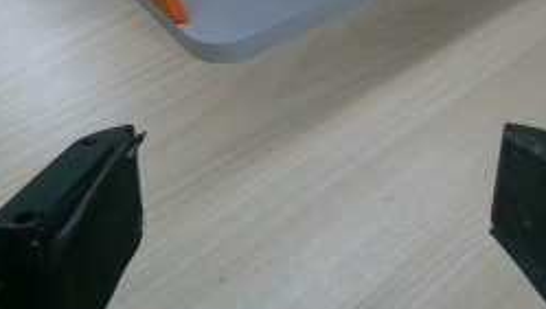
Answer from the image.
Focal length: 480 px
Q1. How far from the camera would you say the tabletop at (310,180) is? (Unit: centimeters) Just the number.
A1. 18.0

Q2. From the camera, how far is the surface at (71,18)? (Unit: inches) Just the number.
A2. 10.2

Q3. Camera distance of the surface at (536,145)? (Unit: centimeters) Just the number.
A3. 8.5

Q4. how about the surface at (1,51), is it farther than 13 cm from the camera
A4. yes

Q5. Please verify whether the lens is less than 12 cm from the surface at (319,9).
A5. no

